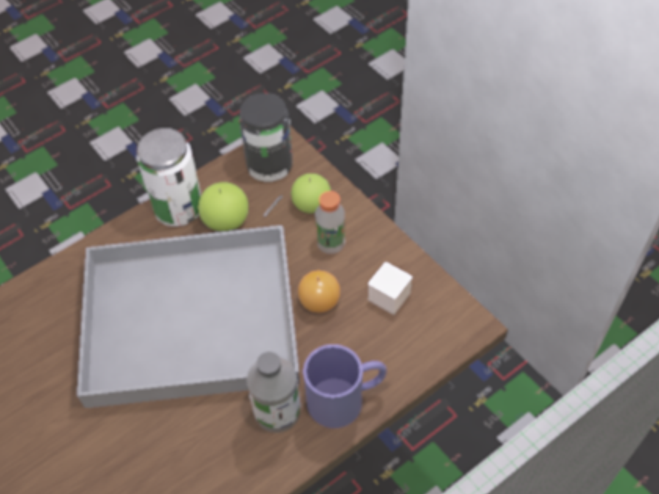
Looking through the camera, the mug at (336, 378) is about one hundred sixteen centimetres away.
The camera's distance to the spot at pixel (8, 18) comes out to two hundred sixty-two centimetres.
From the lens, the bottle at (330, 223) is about one hundred twenty-three centimetres away.
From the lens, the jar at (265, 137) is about one hundred twenty-nine centimetres away.
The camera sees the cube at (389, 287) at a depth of one hundred twenty centimetres.
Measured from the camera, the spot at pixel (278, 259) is one hundred twenty-nine centimetres away.
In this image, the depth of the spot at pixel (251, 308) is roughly one hundred twenty-four centimetres.
